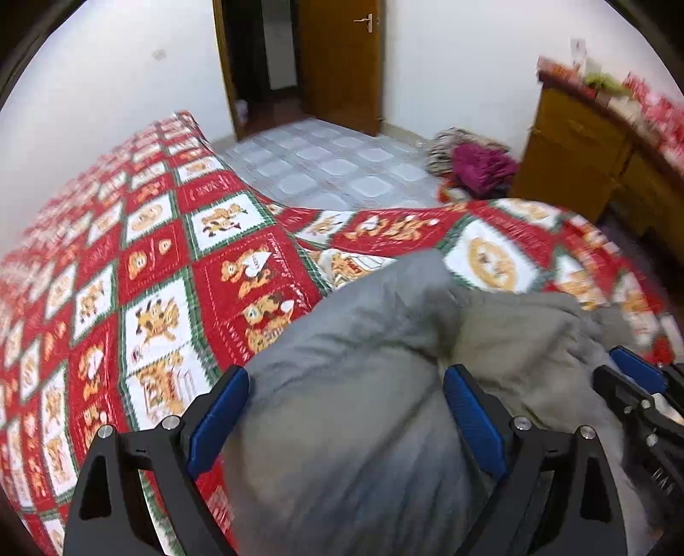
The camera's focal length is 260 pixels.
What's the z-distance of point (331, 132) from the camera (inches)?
69.5
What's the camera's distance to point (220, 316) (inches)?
7.2
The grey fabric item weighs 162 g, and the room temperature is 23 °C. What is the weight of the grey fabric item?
162 g
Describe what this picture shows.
A gripper with black and blue fingers is over a crumpled grey fabric item on a bed with a red patterned cover, in a room with a tiled floor and a wooden door.
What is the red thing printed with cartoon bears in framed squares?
It is a patterned cloth covering what looks like a bed.
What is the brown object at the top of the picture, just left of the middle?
It is a wooden door with a metal handle.
